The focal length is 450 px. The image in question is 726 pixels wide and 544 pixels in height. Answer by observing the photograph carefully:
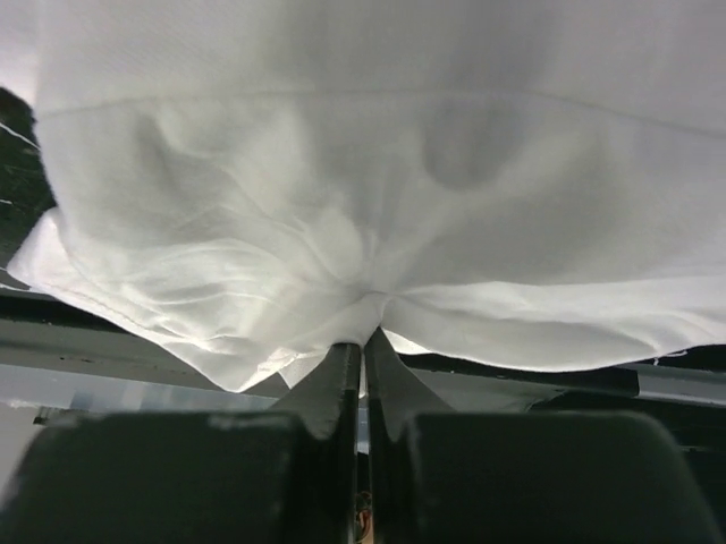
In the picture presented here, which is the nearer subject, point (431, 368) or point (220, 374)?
point (220, 374)

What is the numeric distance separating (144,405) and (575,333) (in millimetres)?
470

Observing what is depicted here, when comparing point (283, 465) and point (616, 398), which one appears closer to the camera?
point (283, 465)

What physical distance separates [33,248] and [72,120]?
0.069 meters

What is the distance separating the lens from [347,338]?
0.126 metres

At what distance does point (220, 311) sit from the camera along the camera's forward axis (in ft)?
0.420

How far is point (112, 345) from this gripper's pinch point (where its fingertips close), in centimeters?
16.0

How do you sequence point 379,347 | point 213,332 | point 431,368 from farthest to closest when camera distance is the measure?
point 431,368
point 213,332
point 379,347

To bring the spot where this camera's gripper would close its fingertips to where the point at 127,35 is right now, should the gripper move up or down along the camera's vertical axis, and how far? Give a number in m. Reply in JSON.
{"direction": "up", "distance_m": 0.046}

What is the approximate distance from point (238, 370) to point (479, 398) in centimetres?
14.9

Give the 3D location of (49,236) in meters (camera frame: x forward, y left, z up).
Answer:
(0.101, 0.073, 0.009)

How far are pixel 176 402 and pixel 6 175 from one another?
35.5 centimetres

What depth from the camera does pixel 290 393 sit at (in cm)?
8.9

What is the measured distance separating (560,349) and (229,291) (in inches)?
3.83

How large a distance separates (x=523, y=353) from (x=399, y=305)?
41 millimetres

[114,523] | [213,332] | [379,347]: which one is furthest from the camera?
[213,332]

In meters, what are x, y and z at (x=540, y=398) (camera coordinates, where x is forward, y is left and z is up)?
(0.237, -0.093, -0.065)

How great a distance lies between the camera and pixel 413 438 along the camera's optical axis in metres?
0.034

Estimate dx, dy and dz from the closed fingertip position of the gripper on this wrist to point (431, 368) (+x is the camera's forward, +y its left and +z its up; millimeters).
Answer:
(64, -32, -25)

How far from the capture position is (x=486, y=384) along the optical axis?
225mm

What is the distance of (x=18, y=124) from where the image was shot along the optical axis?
0.272 ft

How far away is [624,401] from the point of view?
0.727 ft

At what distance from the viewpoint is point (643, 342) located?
0.125 meters

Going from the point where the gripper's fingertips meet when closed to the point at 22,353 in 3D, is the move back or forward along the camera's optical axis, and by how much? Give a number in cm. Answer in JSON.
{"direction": "forward", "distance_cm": 13.0}

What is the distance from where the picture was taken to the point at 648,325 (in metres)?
0.121

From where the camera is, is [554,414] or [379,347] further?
[379,347]

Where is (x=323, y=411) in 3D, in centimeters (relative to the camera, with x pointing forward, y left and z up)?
(7.8, 0.8, -2.4)
